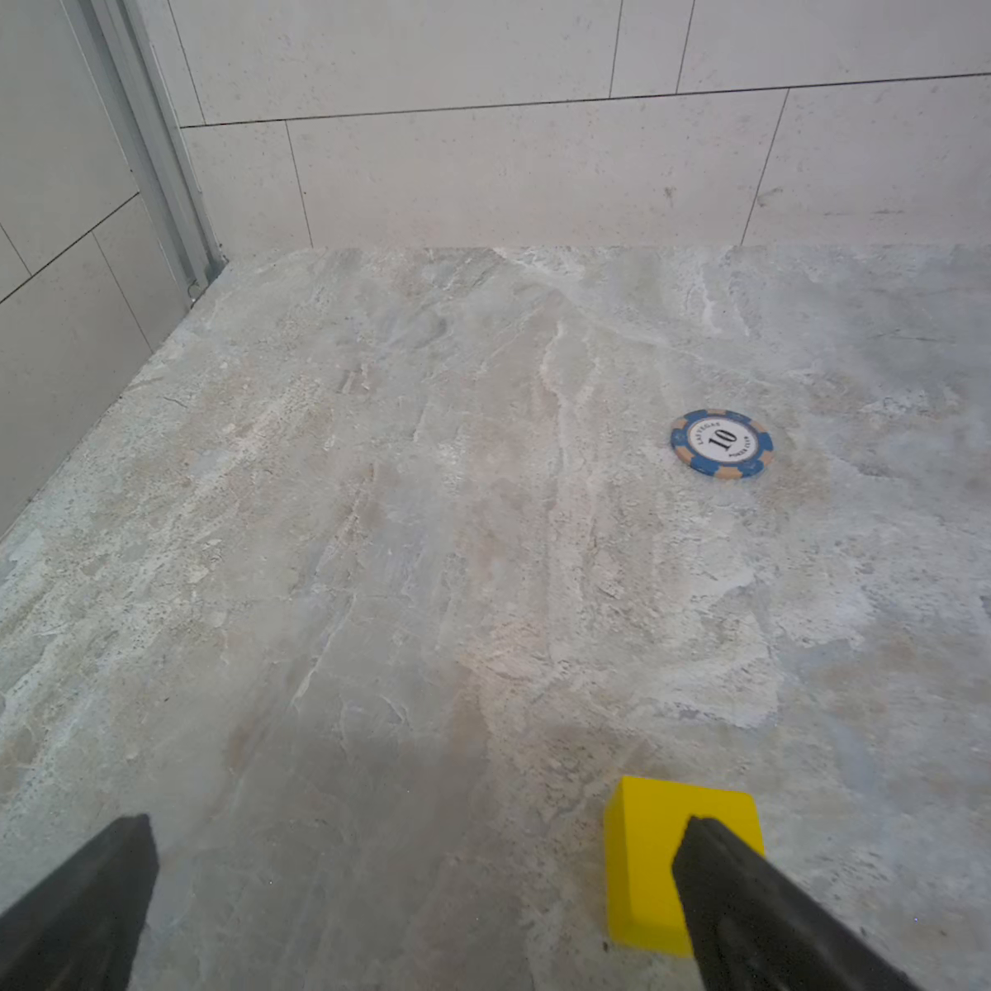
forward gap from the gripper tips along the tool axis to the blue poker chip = 17 cm
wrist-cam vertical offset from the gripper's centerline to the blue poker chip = up by 1 cm
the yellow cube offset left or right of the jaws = right by 6 cm
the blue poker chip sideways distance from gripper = right by 14 cm
